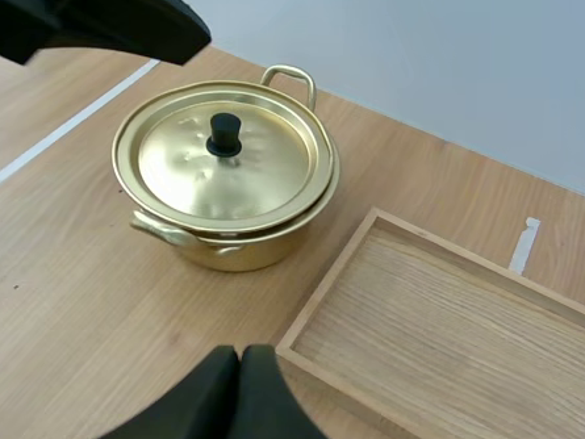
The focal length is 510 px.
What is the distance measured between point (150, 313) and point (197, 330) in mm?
40

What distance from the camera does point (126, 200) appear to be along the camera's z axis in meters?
0.46

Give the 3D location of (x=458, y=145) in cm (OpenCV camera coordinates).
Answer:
(17.2, -7.7, 52.8)

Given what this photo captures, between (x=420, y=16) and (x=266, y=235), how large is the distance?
10.06 inches

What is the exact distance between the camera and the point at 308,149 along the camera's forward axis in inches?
16.33

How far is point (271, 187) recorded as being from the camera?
38.0 centimetres

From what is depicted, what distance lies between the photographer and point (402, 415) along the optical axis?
1.116 feet

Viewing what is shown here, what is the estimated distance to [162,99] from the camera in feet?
1.42

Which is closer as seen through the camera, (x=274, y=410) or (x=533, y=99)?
(x=274, y=410)

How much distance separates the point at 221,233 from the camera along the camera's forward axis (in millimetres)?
349

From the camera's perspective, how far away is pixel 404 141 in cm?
52.9

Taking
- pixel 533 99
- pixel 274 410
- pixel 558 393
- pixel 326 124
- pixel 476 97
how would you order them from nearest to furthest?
1. pixel 274 410
2. pixel 558 393
3. pixel 533 99
4. pixel 476 97
5. pixel 326 124

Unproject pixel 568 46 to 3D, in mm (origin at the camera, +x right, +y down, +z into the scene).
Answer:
(223, -140, 407)

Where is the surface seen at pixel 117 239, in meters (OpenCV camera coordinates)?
(-0.148, 0.017, 0.433)

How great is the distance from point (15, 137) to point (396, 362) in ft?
1.38

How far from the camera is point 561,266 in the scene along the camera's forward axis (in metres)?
0.43

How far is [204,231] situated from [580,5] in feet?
1.08

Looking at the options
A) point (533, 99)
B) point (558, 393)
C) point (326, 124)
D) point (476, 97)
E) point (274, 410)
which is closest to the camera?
point (274, 410)

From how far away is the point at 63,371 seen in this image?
358mm

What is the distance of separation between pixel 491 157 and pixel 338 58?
0.616 feet

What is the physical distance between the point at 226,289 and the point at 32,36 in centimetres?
27.7

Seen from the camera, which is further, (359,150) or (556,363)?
(359,150)

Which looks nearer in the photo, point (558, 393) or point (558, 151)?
point (558, 393)
